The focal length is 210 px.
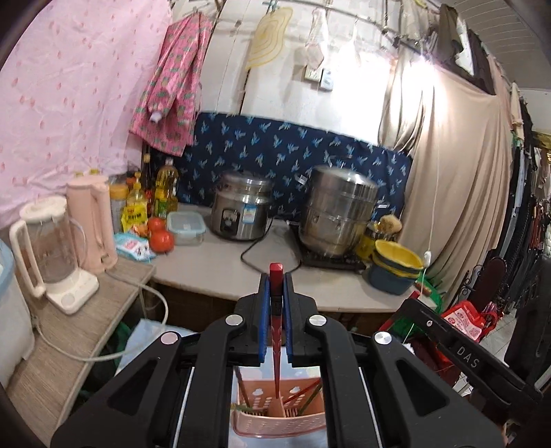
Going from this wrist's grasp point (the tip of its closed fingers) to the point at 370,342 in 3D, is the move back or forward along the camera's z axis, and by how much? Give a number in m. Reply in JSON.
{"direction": "back", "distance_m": 0.066}

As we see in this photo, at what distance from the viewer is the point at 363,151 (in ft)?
3.290

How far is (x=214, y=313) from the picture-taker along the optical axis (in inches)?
28.77

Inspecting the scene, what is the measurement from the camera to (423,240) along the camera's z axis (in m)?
1.005

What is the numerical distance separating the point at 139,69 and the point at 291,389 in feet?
3.919

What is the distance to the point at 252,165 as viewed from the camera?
1023 millimetres

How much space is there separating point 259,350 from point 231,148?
1.033 metres

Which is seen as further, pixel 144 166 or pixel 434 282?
pixel 434 282

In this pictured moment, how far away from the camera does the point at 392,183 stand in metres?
0.998

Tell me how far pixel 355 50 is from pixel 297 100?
0.455 meters

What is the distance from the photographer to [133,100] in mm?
665

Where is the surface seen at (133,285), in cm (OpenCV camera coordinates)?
(-36.4, 15.9, 43.3)

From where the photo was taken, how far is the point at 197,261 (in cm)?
66.6

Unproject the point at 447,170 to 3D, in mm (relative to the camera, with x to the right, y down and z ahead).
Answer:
(930, -287, 838)

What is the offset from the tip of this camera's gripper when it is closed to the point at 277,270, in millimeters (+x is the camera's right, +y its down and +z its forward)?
(1, -9, -16)

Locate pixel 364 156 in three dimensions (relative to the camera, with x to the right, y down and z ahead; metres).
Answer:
(0.467, -0.351, 1.014)

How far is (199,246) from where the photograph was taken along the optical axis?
2.472 feet

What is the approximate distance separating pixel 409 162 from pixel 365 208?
58.8cm

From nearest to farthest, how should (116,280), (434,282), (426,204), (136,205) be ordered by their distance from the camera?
(116,280)
(136,205)
(426,204)
(434,282)

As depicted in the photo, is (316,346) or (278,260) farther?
(278,260)

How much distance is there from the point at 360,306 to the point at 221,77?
1.260m

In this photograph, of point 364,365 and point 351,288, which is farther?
point 351,288

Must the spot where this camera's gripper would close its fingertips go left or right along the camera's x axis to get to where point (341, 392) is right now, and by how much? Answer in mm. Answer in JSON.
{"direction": "right", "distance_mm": 18}

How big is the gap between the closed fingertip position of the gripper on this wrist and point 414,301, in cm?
13.1

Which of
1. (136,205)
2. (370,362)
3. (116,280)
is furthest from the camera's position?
(136,205)

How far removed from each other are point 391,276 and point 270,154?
0.769m

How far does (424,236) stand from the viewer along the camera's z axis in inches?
39.21
